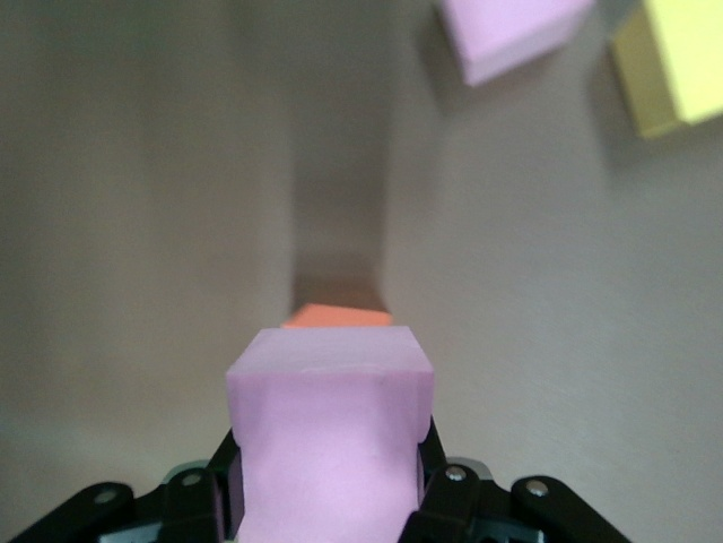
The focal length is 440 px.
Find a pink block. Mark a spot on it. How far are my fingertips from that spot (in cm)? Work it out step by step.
Where the fingertips would meet: pixel (335, 432), depth ≈ 16.4 cm
Pink block: pixel (330, 404), depth ≈ 12.5 cm
Forward = object depth − fingertip depth = 12.5 − 16.4 = -3.9 cm
Right of the fingertips ≈ 0.1 cm
Down from the fingertips ≈ -2.2 cm
Distance = √(forward² + right² + down²) = √((-3.9)² + 0.1² + (-2.2)²) = 4.5 cm
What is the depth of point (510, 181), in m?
0.291
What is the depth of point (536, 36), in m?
0.240
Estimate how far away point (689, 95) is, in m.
0.215
